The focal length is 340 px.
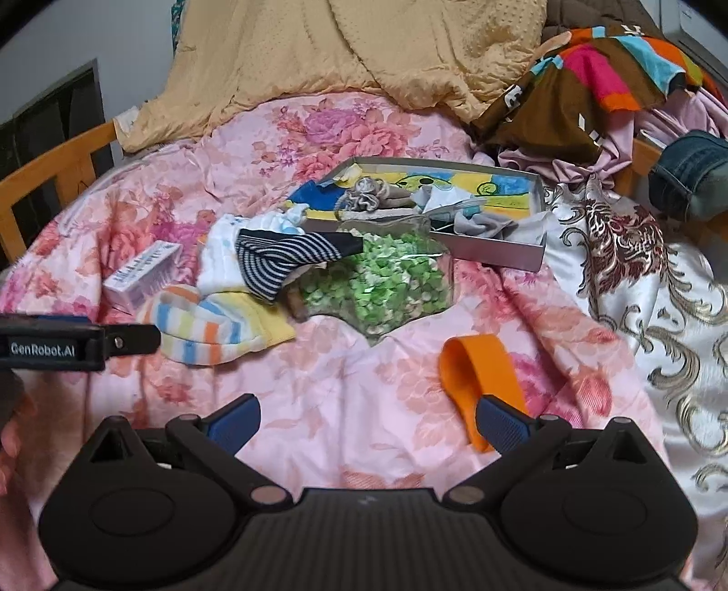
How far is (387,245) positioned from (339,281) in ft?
0.223

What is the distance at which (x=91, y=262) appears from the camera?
29.2 cm

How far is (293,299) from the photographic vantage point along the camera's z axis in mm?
321

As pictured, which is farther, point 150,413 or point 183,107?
point 183,107

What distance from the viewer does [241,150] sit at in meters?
0.626

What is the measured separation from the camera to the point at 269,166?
24.44 inches

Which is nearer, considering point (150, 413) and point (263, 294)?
point (150, 413)

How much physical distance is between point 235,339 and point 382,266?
0.151 m

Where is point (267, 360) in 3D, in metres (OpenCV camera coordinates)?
(-0.088, 0.038, 0.282)

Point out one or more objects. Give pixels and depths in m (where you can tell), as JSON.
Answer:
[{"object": "orange band", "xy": [480, 367]}, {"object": "striped sock", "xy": [213, 327], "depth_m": 0.252}]

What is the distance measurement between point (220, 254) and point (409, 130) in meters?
0.538

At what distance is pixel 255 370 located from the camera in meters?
0.276

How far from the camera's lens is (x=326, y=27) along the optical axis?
0.680 meters

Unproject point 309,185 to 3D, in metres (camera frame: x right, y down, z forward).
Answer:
(-0.093, -0.203, 0.495)

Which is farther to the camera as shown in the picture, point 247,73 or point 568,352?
point 247,73

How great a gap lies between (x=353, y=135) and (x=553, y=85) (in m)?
0.423

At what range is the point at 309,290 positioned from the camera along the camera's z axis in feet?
1.059

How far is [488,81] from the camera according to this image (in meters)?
0.579
